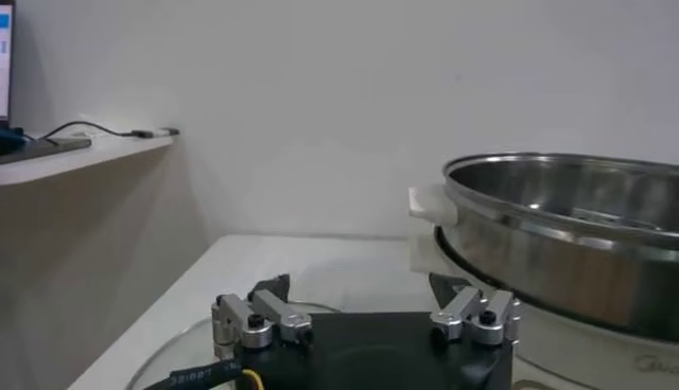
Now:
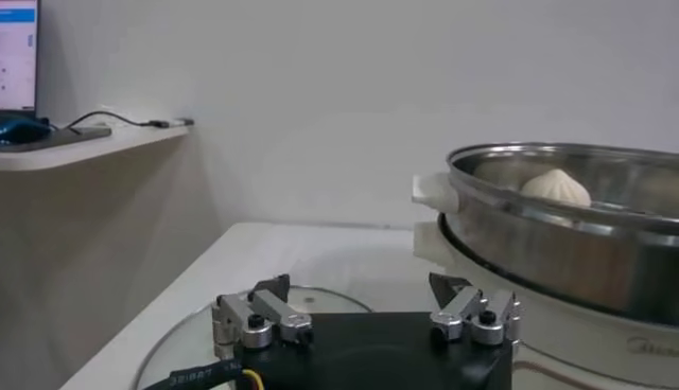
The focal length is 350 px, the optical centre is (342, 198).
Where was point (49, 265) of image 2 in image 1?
[24, 281]
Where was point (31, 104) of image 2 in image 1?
[4, 113]
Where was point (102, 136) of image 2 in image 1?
[81, 147]
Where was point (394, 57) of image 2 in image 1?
[383, 66]
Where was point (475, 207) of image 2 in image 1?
[474, 220]
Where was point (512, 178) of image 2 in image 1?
[509, 190]
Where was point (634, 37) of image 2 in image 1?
[617, 48]
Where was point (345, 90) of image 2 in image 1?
[334, 99]
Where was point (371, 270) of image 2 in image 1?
[363, 282]
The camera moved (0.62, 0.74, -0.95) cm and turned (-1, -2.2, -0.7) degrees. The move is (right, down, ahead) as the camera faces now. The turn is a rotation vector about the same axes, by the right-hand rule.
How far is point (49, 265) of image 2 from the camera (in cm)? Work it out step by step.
Same point in image 1: (24, 281)
Lens distortion: small
With the camera's turn undone = (24, 281) rotated by (1, 2.2, 0.7) degrees = (48, 268)
Shift in y = 268 - 265 = 3 px, too small to triangulate
Depth: about 89.4 cm
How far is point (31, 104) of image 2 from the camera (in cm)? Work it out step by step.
Same point in image 1: (4, 113)
Lens distortion: small
With the camera's turn undone = (4, 113) rotated by (1, 2.2, 0.7) degrees = (29, 106)
Shift in x = 29 - 31 = -2 px, too small to triangulate
Depth: about 69.1 cm
